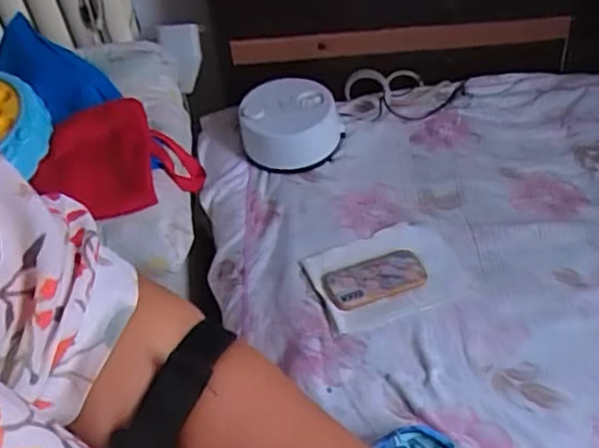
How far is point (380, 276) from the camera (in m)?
1.019
